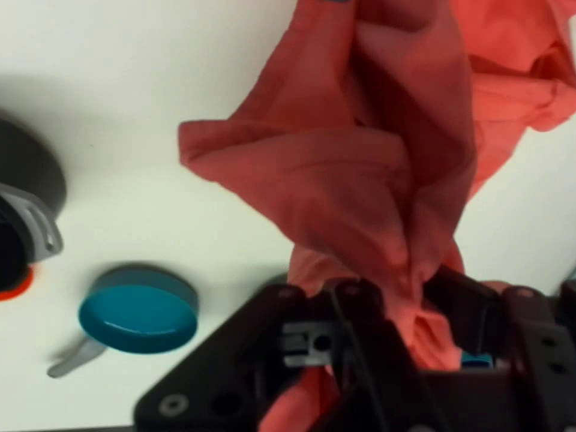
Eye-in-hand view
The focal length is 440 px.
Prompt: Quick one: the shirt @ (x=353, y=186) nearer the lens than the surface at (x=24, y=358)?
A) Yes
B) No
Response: A)

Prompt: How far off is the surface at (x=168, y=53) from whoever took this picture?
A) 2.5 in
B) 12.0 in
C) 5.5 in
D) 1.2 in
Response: B)

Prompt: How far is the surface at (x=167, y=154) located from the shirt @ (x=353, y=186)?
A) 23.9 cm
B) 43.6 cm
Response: A)

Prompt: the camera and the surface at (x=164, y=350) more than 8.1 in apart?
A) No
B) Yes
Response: B)

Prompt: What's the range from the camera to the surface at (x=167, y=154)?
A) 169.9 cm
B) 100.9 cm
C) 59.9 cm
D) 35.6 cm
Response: D)

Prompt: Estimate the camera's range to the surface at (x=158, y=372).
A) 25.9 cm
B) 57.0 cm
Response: B)

